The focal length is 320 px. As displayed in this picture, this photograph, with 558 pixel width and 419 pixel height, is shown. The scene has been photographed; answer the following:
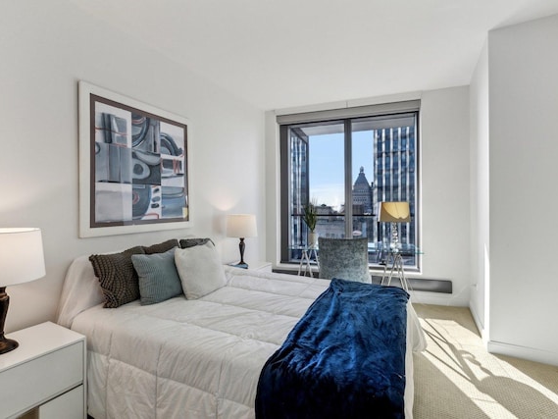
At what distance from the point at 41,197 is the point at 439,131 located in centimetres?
422

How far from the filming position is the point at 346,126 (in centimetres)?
471

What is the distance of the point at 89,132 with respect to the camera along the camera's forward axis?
2222 millimetres

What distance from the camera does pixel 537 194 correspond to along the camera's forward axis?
8.53 ft

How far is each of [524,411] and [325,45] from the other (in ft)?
10.0

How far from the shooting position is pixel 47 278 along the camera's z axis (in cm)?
198

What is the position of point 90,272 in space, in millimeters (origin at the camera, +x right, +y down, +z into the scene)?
(-1284, 427, 2091)

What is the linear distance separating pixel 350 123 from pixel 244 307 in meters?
3.47

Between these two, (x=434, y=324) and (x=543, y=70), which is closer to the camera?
(x=543, y=70)

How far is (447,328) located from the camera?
10.9 feet

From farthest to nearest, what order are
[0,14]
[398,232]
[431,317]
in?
1. [398,232]
2. [431,317]
3. [0,14]

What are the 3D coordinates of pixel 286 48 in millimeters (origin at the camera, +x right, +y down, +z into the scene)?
(67, -1475, 2897)

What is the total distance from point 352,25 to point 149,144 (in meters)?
1.95

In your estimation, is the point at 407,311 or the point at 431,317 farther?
the point at 431,317

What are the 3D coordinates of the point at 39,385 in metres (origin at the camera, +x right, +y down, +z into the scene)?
(-1.17, 0.86, 1.49)

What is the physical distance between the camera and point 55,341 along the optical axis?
163 centimetres

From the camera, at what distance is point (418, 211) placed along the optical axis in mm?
4363

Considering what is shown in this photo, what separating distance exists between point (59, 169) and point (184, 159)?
4.00 feet

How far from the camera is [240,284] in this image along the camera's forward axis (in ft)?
8.68

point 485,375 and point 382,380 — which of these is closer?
point 382,380

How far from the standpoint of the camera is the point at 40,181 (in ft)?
6.41

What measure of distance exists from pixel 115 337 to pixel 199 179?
1960mm

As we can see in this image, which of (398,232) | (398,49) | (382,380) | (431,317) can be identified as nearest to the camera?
(382,380)
